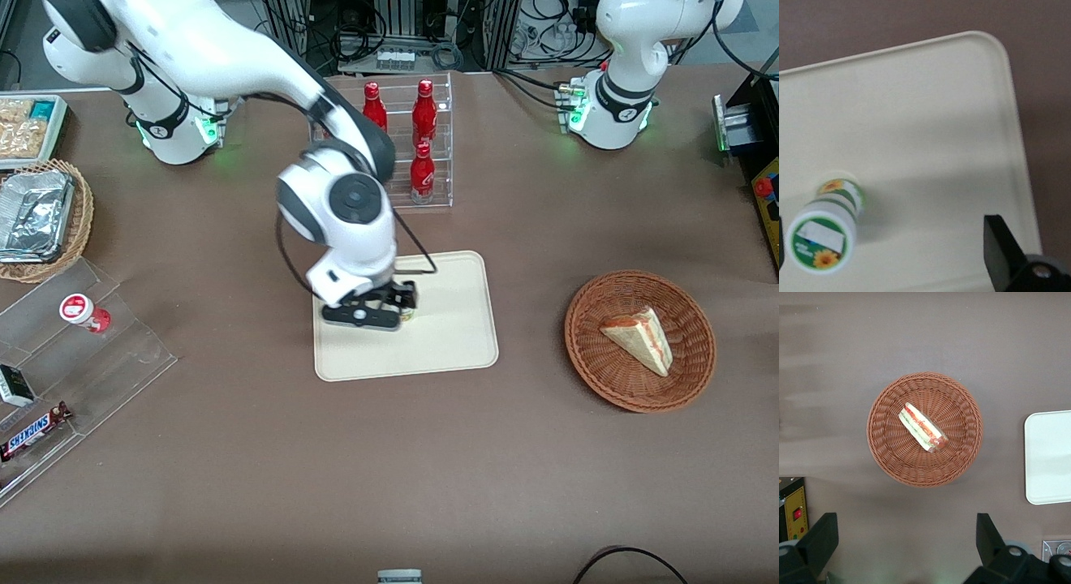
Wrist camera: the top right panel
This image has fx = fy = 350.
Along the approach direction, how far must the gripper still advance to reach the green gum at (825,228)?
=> 0.09 m
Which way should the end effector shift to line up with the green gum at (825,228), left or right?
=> Left
